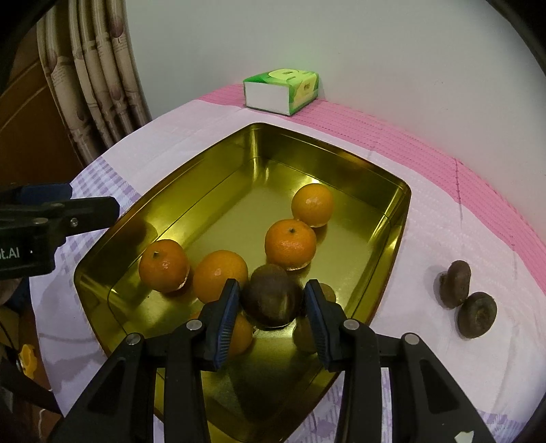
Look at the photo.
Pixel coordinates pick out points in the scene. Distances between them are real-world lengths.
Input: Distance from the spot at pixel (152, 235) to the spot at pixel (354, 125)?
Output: roughly 34.4cm
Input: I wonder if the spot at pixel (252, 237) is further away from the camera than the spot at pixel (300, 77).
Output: no
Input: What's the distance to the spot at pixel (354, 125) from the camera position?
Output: roughly 31.2cm
